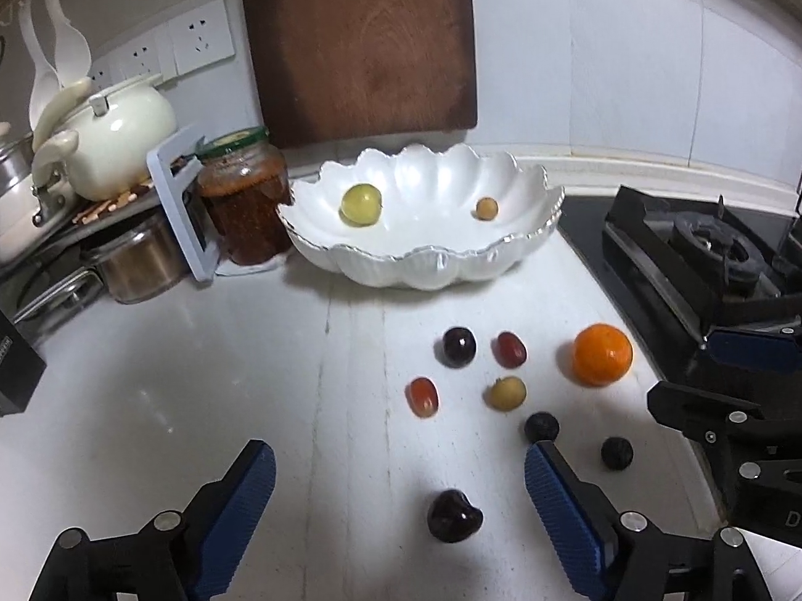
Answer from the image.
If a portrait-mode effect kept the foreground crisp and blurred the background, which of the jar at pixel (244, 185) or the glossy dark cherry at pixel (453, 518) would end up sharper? the glossy dark cherry
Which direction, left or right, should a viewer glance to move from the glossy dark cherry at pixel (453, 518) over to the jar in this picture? left
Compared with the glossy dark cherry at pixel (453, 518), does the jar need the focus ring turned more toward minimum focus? no
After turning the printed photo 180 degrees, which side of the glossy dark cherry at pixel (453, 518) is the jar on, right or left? right
